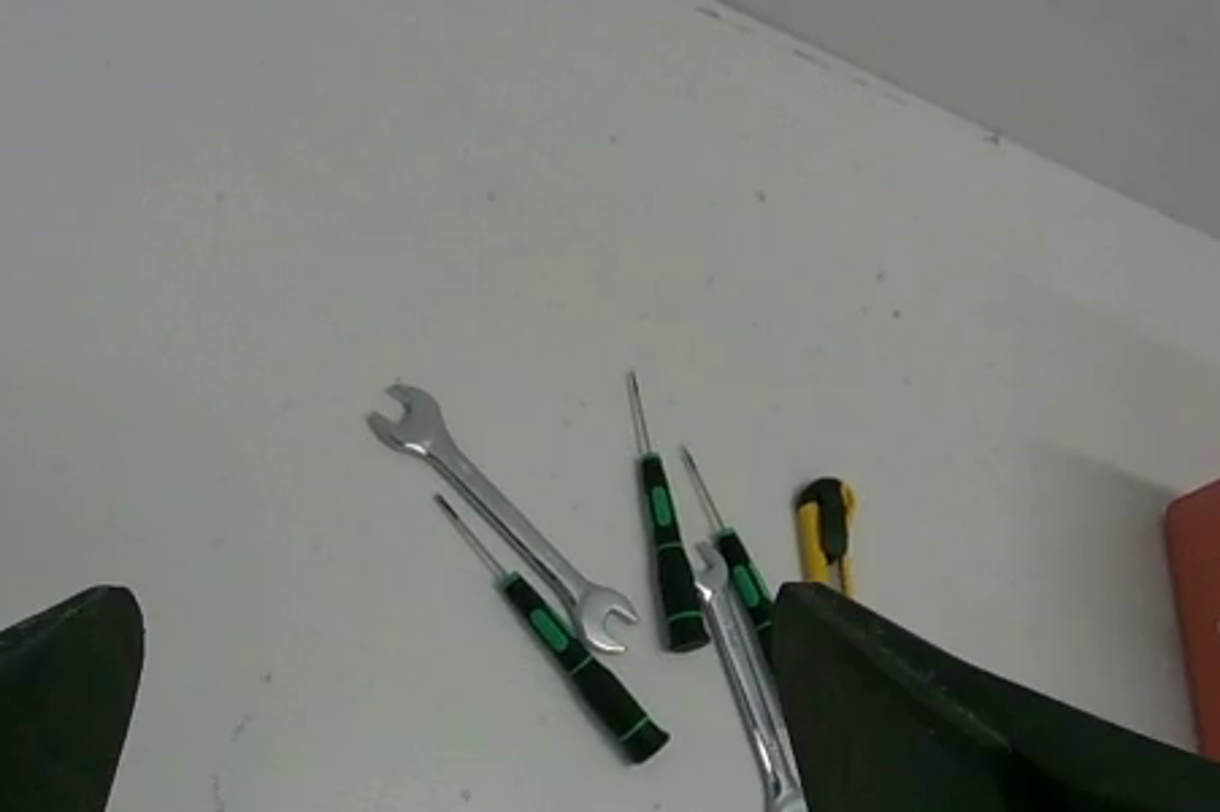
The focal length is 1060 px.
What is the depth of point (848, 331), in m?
0.601
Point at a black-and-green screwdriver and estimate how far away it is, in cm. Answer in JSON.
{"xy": [604, 696], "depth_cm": 44.5}
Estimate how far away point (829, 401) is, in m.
0.574
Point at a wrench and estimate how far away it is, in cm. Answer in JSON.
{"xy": [417, 434], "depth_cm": 47.6}
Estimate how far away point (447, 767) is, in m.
0.422
